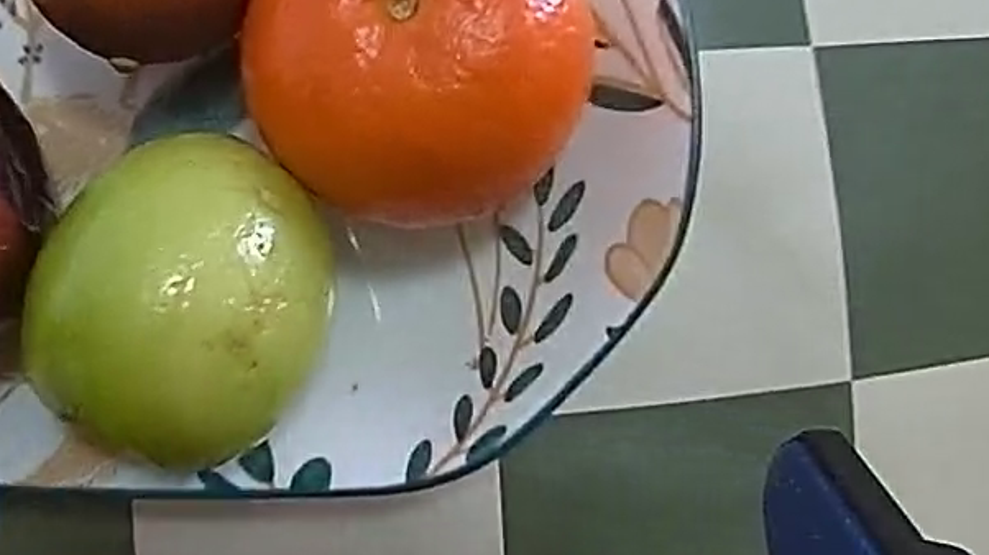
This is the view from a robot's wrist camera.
In comparison with the green apple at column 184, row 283, is the floral plate at column 459, row 334 positioned left or right in the photo?

Right.

Is the green apple narrow enough to fit between the fingers when they open to 9cm? Write 1 for yes and 0 for no.

1

